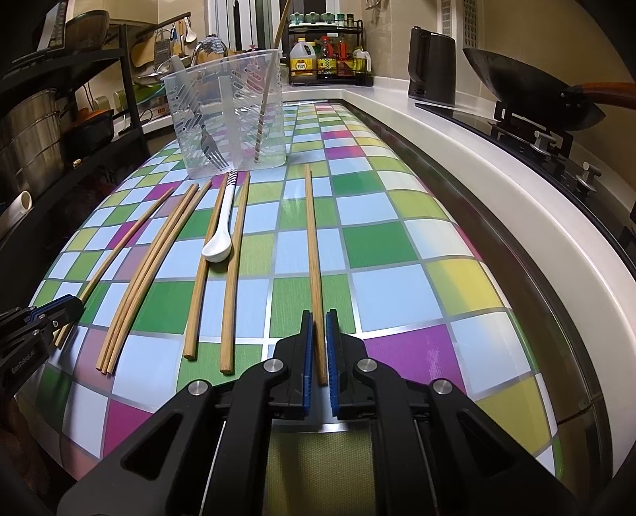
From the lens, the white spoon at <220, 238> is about 0.175 meters away.
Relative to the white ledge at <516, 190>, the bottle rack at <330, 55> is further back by 0.773 meters.
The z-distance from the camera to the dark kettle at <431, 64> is 0.473 meters.
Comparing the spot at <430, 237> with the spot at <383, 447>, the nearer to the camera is the spot at <383, 447>.
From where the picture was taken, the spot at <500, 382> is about 0.091 meters away.
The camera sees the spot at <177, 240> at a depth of 0.195 meters.
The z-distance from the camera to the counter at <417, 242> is 0.173 meters.
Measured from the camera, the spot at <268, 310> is 0.142 meters away.
